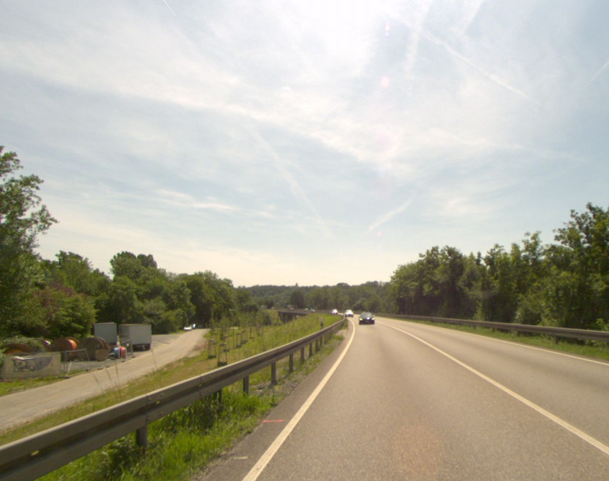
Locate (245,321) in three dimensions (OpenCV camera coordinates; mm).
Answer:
(-6706, 10246, 51813)

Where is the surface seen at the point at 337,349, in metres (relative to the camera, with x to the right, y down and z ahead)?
(1.55, 4.76, 17.33)

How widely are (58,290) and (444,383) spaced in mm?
62465

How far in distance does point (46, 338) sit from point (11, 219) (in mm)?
11792

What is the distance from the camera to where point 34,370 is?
103 ft

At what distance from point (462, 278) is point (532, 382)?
38.1 meters

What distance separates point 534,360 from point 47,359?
32.8 m

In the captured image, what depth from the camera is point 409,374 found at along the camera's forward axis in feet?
31.9

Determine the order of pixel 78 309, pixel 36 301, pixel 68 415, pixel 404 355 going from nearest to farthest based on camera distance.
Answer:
pixel 404 355
pixel 68 415
pixel 36 301
pixel 78 309

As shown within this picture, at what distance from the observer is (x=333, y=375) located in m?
10.4

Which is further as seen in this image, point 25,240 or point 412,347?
point 25,240

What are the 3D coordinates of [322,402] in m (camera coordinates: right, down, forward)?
(0.37, 3.00, 7.23)

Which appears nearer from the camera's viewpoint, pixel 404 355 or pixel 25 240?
pixel 404 355

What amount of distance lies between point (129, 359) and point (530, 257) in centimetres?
3869

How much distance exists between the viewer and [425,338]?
21694 millimetres

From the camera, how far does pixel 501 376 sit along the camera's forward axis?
872 cm

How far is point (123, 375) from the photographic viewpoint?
105 ft

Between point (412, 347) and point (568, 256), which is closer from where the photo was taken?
point (412, 347)

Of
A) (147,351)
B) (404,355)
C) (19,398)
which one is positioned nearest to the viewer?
(404,355)

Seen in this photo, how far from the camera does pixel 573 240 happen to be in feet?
62.6

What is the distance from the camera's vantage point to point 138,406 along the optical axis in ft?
65.3

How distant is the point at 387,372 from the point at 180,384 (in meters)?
19.6

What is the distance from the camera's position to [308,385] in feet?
29.8
